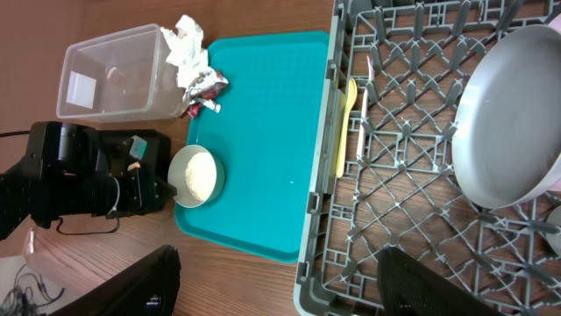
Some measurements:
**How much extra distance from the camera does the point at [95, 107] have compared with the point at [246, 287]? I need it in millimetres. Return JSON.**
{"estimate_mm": 231}

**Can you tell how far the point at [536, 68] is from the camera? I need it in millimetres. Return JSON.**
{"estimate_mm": 276}

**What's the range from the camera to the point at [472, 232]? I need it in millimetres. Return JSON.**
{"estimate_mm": 380}

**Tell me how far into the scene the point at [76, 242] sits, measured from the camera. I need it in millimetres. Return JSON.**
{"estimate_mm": 739}

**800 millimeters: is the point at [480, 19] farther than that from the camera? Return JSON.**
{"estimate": false}

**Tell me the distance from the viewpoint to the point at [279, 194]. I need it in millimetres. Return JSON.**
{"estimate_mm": 514}

